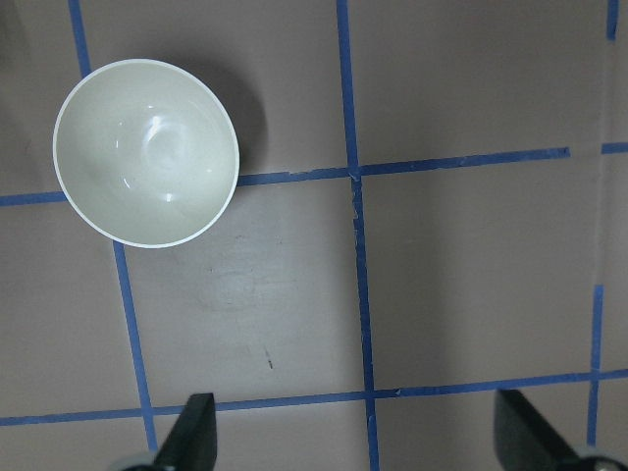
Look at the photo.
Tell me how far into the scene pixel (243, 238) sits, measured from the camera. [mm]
453mm
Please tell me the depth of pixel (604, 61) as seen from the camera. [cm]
41.8cm
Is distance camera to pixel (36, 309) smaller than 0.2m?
no
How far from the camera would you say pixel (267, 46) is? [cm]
41.6cm
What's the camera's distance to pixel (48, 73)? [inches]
16.6in
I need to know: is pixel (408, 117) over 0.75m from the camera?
no
